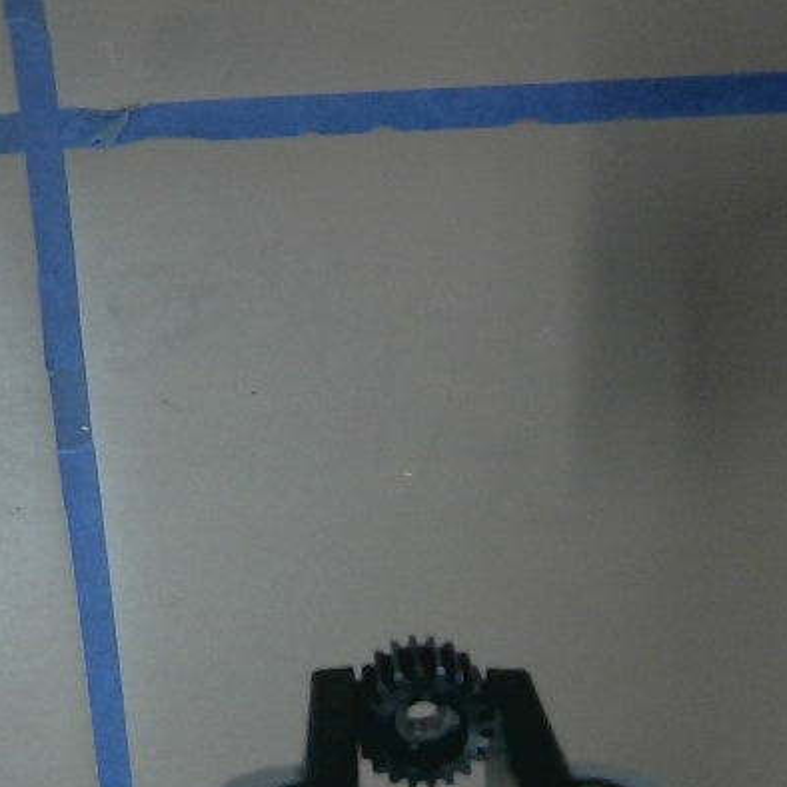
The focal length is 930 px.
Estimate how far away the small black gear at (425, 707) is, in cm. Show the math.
Real span: about 2.1 cm
Endpoints: (423, 641), (429, 785)
Span in the image = sqrt((429 - 423)^2 + (785 - 641)^2) = 144 px
Distance = focal length * real span / span in the image = 930 * 2.1 / 144 = 13.6 cm
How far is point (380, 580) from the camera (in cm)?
26.5
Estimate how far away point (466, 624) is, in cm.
26.8
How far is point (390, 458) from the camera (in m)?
0.26
